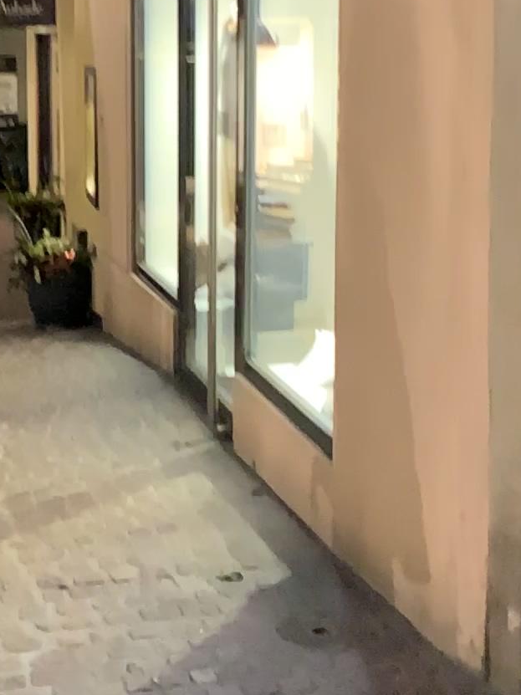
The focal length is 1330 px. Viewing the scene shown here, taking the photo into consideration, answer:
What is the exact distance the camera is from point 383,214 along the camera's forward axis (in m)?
3.49

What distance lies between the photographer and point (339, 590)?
3837 millimetres

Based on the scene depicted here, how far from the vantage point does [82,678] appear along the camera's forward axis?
10.8 feet

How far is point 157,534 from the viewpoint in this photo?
434 centimetres

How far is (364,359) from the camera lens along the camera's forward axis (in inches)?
143

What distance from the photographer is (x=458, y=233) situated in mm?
3228

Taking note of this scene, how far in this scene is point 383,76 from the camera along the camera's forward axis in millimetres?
3382
